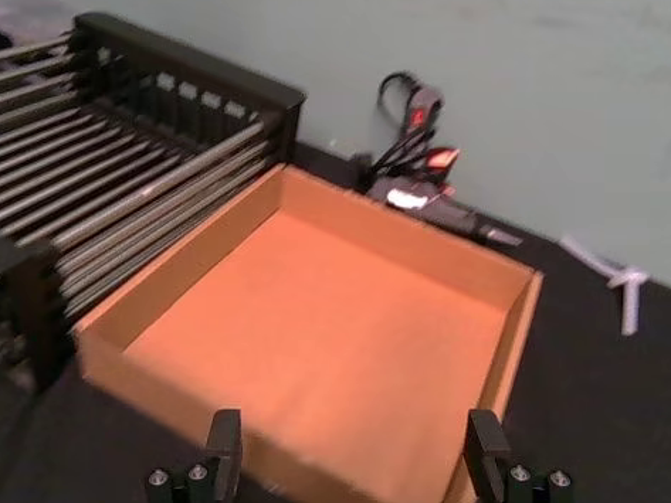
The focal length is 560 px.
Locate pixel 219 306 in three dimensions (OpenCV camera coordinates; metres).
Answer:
(-0.073, 0.035, 0.348)

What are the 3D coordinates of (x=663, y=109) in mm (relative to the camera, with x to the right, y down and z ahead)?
(226, -98, 383)

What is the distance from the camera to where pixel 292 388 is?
0.309 m

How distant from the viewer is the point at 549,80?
0.406 meters

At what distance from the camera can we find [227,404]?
0.294 metres

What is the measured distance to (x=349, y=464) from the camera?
28.0cm

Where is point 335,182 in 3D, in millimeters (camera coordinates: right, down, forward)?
(0, -61, 489)

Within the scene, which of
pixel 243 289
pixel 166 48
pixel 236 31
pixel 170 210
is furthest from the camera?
pixel 236 31

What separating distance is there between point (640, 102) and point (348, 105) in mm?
229

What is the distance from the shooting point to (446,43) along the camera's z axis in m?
0.427

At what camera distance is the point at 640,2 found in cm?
35.8

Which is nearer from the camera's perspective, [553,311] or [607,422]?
[607,422]

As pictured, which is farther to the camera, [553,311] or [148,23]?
[148,23]

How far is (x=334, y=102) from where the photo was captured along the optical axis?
19.70 inches

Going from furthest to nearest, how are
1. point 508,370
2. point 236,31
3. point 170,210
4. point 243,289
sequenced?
1. point 236,31
2. point 243,289
3. point 170,210
4. point 508,370

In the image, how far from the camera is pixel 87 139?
0.457 m

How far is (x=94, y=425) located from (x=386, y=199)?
26.4cm

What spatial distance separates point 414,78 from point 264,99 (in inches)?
5.14

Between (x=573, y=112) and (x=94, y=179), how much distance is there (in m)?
0.359

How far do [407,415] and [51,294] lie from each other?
0.195m

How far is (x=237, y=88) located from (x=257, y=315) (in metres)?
0.169

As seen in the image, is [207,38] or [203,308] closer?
[203,308]

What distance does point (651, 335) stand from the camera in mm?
397
